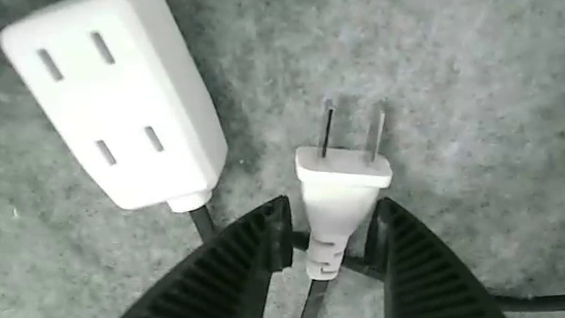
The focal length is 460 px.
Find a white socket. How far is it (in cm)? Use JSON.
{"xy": [117, 93], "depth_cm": 9.8}
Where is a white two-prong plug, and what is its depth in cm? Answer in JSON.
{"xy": [342, 181], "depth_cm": 11.6}
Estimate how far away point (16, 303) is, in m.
0.155
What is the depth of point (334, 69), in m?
0.116
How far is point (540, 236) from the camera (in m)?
0.137
